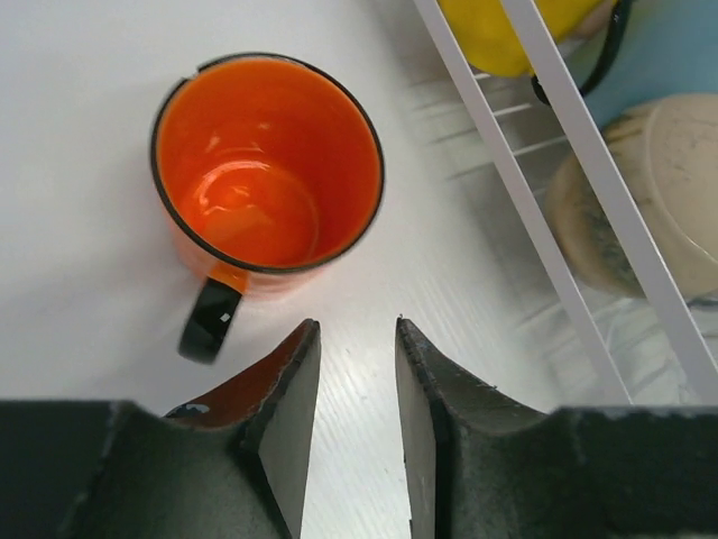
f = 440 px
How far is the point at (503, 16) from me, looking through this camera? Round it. That's 0.23 m.
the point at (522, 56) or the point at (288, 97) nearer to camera The point at (288, 97) is nearer.
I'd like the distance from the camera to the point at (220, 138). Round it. Its depth is about 0.20 m.
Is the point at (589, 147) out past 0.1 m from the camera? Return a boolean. True
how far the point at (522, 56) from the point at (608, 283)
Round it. The distance is about 0.13 m.
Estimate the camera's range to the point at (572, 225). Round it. Looks like 0.23 m.
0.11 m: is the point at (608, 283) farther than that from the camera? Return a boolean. True
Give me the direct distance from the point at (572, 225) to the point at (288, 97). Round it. Close to 0.15 m.
